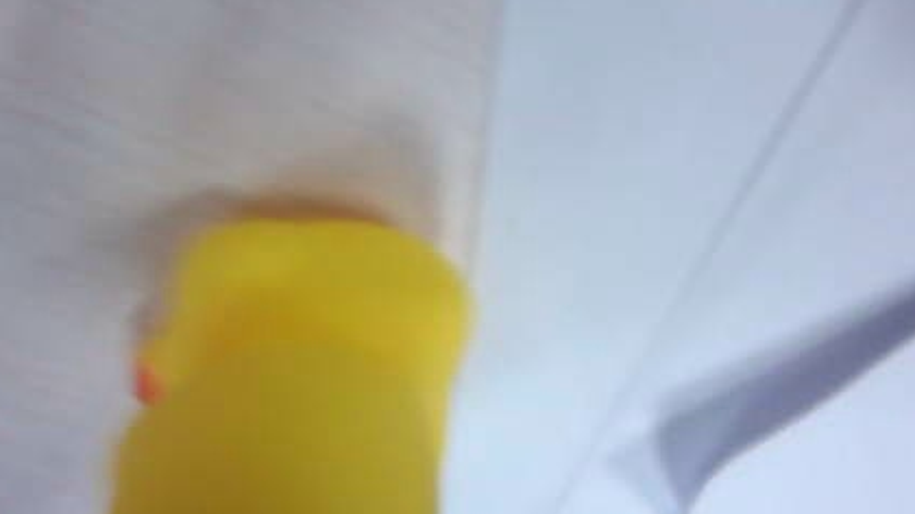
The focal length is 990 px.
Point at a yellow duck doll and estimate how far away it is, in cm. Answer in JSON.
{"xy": [273, 493], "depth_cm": 7.9}
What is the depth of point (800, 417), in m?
0.14
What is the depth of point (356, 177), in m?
0.11
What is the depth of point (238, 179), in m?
0.11
